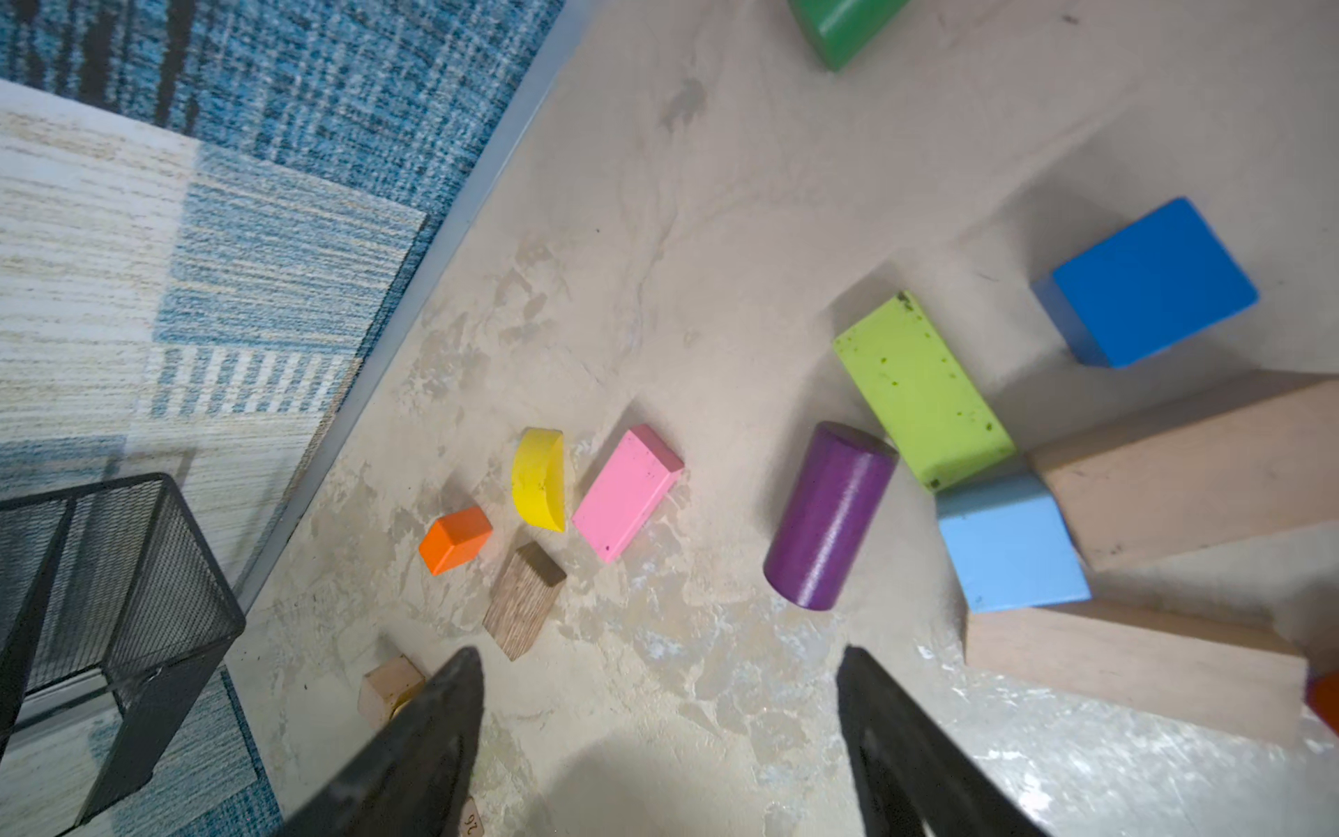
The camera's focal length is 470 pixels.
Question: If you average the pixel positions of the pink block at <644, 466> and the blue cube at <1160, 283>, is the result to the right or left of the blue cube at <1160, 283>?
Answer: Left

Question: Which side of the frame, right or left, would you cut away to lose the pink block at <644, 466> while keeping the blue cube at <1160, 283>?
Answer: Left

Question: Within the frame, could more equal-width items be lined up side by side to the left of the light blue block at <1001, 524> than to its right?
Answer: Yes

